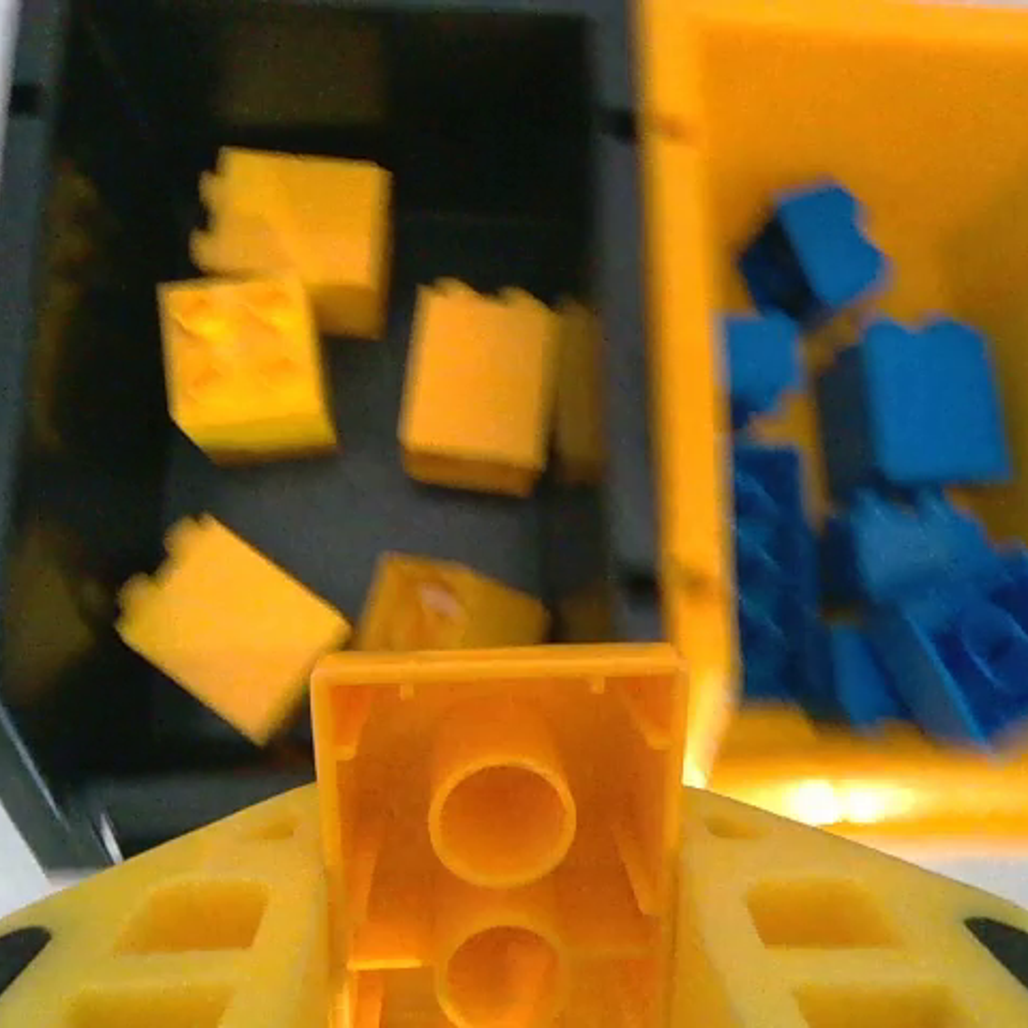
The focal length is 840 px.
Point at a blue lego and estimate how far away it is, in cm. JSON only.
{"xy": [810, 262], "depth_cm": 20.8}
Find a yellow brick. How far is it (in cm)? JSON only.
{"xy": [223, 622], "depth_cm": 17.9}
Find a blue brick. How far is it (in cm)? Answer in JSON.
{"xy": [909, 407], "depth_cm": 20.2}
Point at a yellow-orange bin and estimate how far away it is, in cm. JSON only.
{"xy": [1009, 144], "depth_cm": 19.9}
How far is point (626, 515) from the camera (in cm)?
14.6
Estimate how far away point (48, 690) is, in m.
0.152
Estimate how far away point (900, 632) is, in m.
0.177
